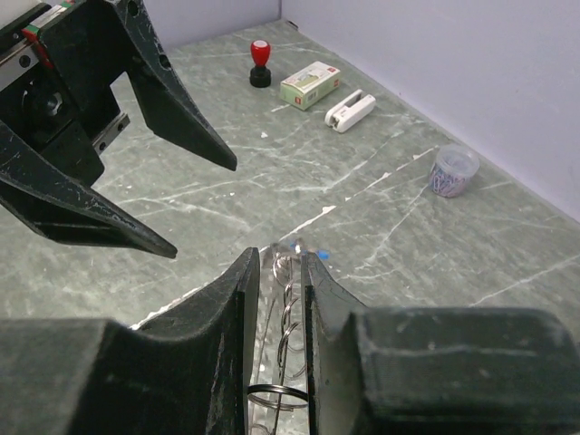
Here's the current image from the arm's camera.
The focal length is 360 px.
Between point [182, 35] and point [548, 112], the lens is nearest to point [548, 112].
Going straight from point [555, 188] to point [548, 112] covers 11.9 centimeters.
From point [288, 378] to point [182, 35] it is 71.3 centimeters.
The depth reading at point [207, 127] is 23.8 centimeters.
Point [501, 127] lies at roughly 57.5 centimeters from the camera.
